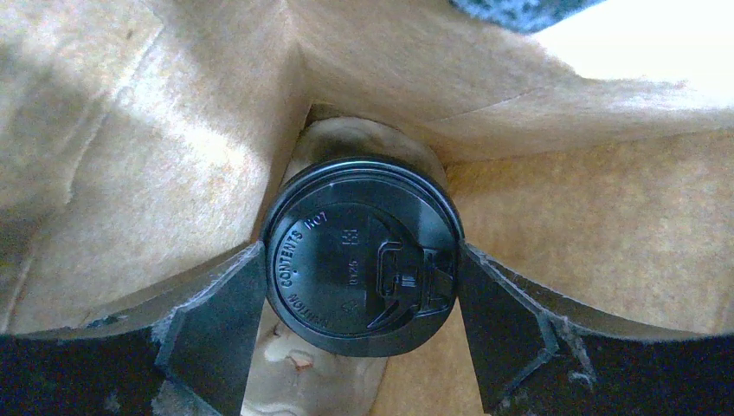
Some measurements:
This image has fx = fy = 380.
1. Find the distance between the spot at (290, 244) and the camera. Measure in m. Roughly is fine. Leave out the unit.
0.14
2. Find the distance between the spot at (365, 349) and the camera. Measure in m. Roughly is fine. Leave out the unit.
0.15
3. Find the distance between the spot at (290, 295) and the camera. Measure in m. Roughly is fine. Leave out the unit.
0.14
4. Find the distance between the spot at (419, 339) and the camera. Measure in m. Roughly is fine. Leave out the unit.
0.15
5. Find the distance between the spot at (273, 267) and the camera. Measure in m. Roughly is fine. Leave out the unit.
0.14
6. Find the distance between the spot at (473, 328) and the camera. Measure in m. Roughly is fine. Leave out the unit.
0.12
